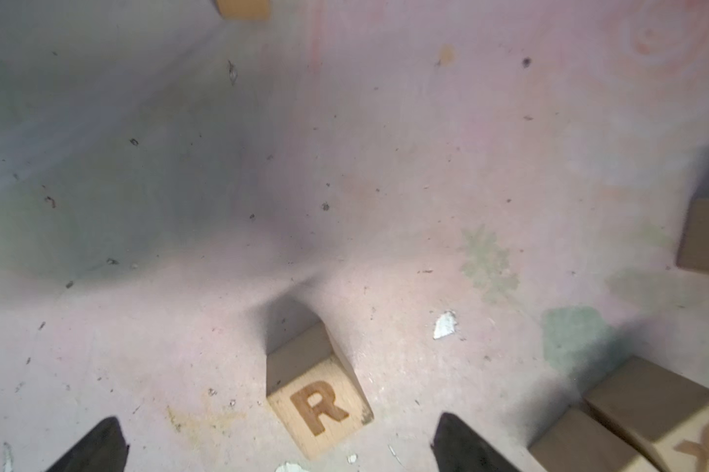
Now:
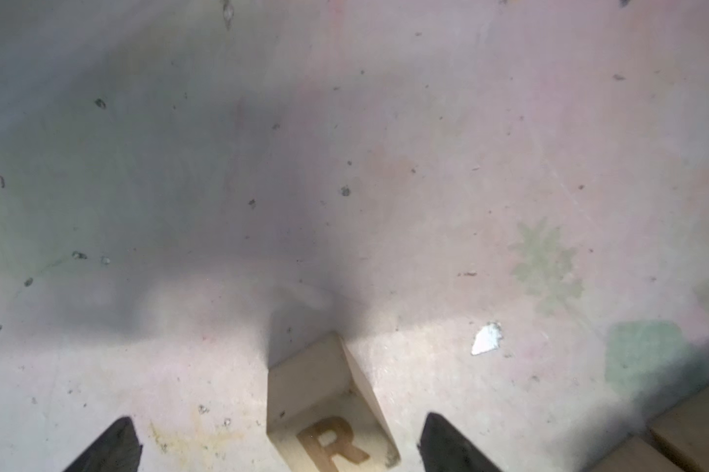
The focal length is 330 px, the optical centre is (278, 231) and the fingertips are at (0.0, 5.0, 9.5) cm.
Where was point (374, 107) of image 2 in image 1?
[346, 142]
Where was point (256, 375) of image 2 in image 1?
[257, 361]
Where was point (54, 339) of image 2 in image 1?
[88, 333]
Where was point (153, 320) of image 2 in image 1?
[171, 315]
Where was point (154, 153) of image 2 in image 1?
[175, 179]
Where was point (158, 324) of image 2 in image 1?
[176, 318]
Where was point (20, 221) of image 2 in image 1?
[65, 235]
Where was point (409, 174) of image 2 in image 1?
[374, 193]
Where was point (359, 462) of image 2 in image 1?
[340, 420]
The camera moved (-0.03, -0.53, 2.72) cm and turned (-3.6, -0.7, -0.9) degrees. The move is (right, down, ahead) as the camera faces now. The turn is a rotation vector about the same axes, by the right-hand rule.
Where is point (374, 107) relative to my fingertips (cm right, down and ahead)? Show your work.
Match in image 1: (346, 142)
Lens distortion: small
With the camera's turn undone = (346, 142) rotated by (3.6, 0.7, 0.9) degrees = (353, 120)
Shift in x = 353 − 374 = -21 px
Pixels from centre = 353 − 278 = 75 px
Depth = (focal length × move right − pixels from centre × move ahead) ÷ shift = (330 × (-0.03) − 75 × 2.72) ÷ (-21) = (-9.9 − 204) ÷ (-21) = -213.9 ÷ (-21) = 10.2 cm
Right of the camera ≈ 3.0 cm
Down from the camera ≈ -3.6 cm
From the fingertips = (right, down, depth) − fingertips = (3.0, -3.6, 10.2) − (0.0, 5.0, 9.5) = (3.0, -8.6, 0.7) cm
Between the fingers? no
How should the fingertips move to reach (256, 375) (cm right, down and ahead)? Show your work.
Match in image 1: (257, 361)
Lens distortion: small
With the camera's turn undone = (257, 361) rotated by (3.6, 0.7, 0.9) degrees = (260, 337)
Shift in y = 337 − 375 = -38 px
Pixels from centre = 337 − 231 = 106 px
Depth = (focal length × move down − pixels from centre × move ahead) ÷ shift = (330 × (-0.53) − 106 × 2.72) ÷ (-38) = (-174.9 − 288.32) ÷ (-38) = -463.22 ÷ (-38) = 12.2 cm
Right of the camera ≈ -0.8 cm
Down from the camera ≈ 5.0 cm
From the fingertips = (right, down, depth) − fingertips = (-0.8, 5.0, 12.2) − (0.0, 5.0, 9.5) = (-0.8, 0.0, 2.7) cm
Between the fingers? no
